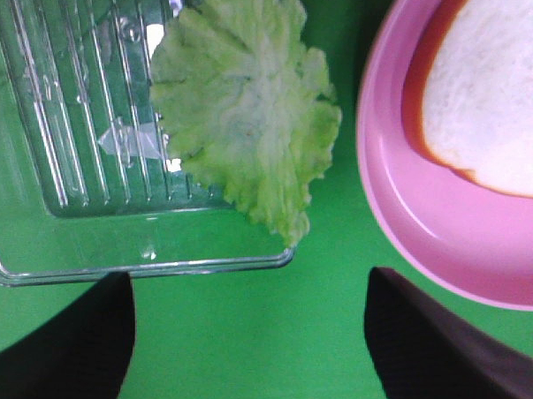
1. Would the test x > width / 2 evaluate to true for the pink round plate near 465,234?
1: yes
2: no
1: yes
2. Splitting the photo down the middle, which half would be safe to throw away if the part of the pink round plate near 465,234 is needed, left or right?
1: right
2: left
2: left
